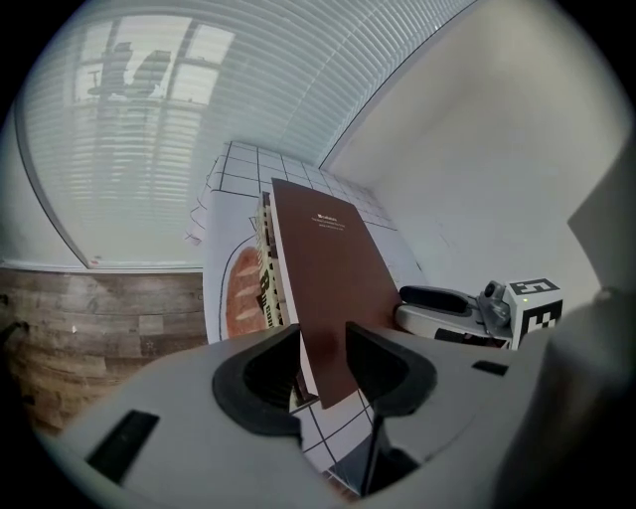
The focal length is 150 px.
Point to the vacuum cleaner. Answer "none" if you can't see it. none
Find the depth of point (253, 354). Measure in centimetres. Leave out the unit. 6
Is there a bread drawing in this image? yes
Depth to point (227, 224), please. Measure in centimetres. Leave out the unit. 18
